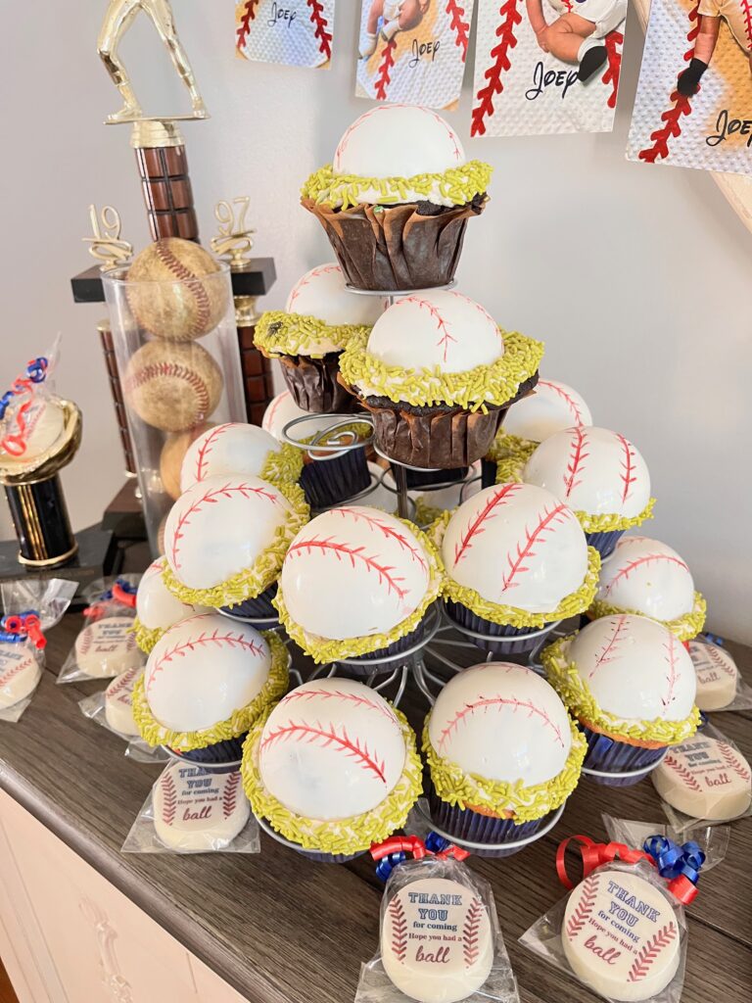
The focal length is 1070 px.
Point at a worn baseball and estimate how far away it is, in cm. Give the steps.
Location: (176, 290)
Endpoints: (148, 247), (208, 333)
Size in pixels = √((208 - 148)² + (333 - 247)²) = 105 px
Actual size ≈ 6.9 cm
Distance from the camera = focal length · actual size / size in pixels = 1070 · 6.9 / 105 = 70.3 cm
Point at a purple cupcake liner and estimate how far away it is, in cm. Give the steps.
Location: (335, 478)
Endpoints: (304, 493), (367, 463)
Size in pixels = √((367 - 304)² + (493 - 463)²) = 70 px
Actual size ≈ 3.9 cm
Distance from the camera = focal length · actual size / size in pixels = 1070 · 3.9 / 70 = 59.6 cm
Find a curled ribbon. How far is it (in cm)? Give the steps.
Location: (414, 848)
Endpoints: (371, 855), (465, 849)
Size in pixels = √((465 - 371)² + (855 - 849)²) = 94 px
Actual size ≈ 4.5 cm
Distance from the camera = focal length · actual size / size in pixels = 1070 · 4.5 / 94 = 51.2 cm
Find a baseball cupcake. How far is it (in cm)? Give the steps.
Location: (439, 378)
Endpoints: (360, 399), (542, 350)
Size in pixels = √((542 - 360)² + (399 - 350)²) = 188 px
Actual size ≈ 8.5 cm
Distance from the camera = focal length · actual size / size in pixels = 1070 · 8.5 / 188 = 48.4 cm
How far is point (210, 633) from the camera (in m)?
0.536
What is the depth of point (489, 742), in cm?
48.1
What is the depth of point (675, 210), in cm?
62.5
